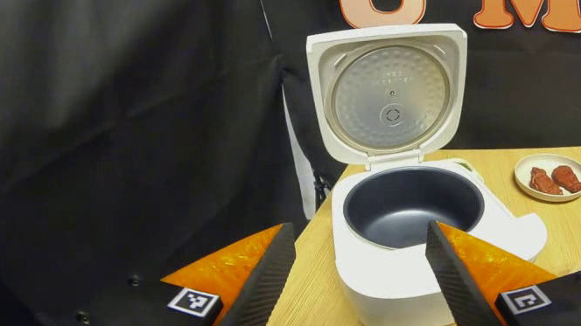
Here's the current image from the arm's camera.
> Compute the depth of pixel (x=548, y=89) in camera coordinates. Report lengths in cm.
51.0 centimetres
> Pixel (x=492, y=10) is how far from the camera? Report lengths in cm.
49.2 centimetres
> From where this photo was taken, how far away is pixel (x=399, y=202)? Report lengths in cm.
50.3 centimetres
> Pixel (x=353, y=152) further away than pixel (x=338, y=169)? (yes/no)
no
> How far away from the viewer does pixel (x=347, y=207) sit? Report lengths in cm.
41.2 centimetres
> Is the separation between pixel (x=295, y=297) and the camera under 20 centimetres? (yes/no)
no
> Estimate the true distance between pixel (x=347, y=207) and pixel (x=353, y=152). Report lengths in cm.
11.8 centimetres
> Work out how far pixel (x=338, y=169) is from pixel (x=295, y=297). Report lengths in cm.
82.1 centimetres
